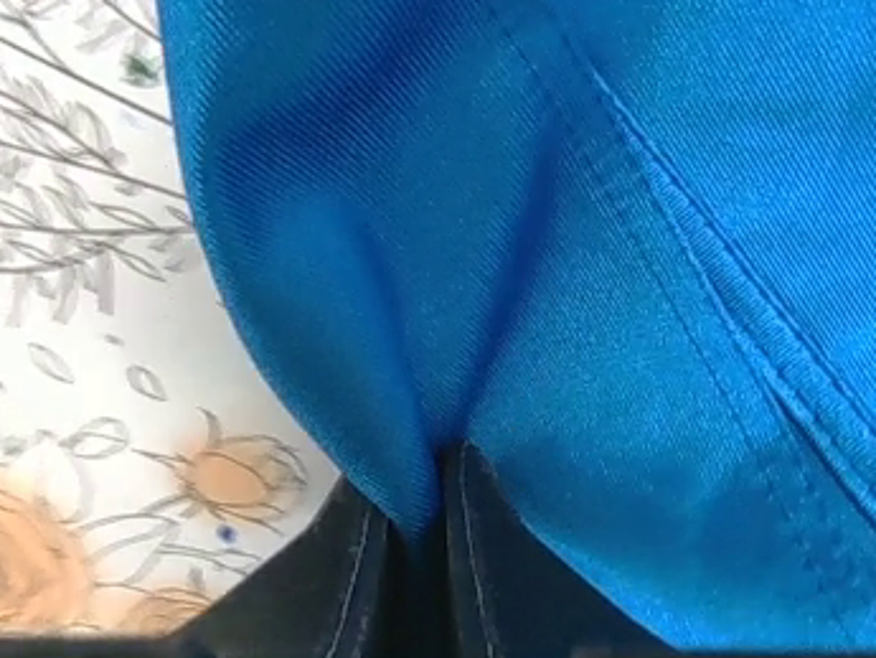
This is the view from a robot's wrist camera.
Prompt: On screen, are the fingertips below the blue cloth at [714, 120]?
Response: Yes.

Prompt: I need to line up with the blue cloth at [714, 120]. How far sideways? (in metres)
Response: 0.036 m to the right.

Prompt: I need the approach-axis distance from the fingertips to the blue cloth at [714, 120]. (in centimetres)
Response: 1.6 cm.

